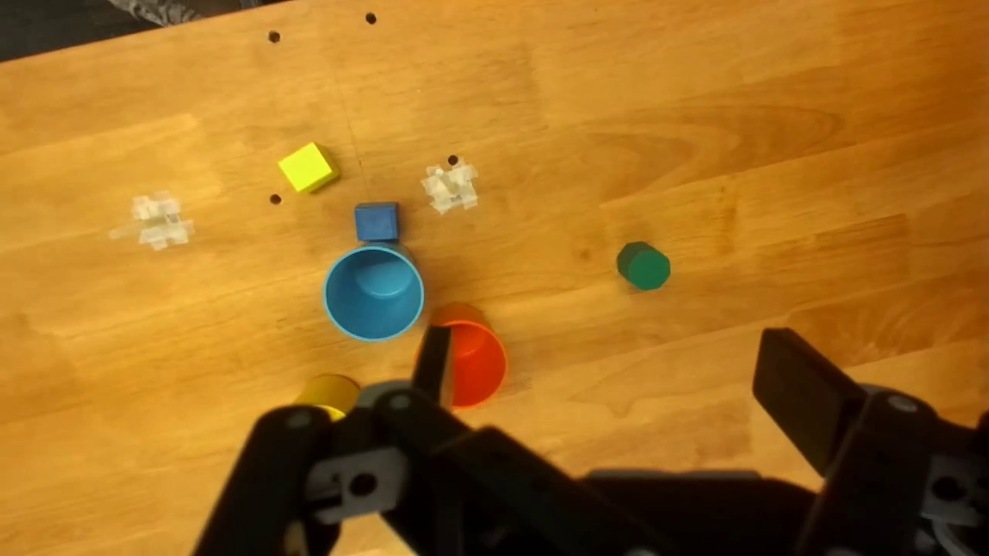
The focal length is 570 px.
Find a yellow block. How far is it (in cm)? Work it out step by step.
Pixel: (308, 167)
Endpoints: (289, 181), (329, 156)
Apparent span = sqrt((329 - 289)^2 + (181 - 156)^2) = 47 px
Physical span ≈ 3.9 cm
Depth = focal length * physical span / apparent span = 570 * 3.9 / 47 = 47.3 cm
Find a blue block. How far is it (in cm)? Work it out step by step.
Pixel: (378, 222)
Endpoints: (356, 224), (399, 222)
Apparent span = sqrt((399 - 356)^2 + (224 - 222)^2) = 43 px
Physical span ≈ 3.7 cm
Depth = focal length * physical span / apparent span = 570 * 3.7 / 43 = 49.0 cm
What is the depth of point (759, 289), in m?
0.563
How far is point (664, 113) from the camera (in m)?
0.510
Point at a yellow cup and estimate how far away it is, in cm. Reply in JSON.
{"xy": [328, 393], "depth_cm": 49.5}
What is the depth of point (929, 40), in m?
0.514
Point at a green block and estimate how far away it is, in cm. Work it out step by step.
Pixel: (646, 267)
Endpoints: (623, 247), (663, 284)
Apparent span = sqrt((663 - 623)^2 + (284 - 247)^2) = 54 px
Physical span ≈ 5.0 cm
Depth = focal length * physical span / apparent span = 570 * 5.0 / 54 = 52.8 cm
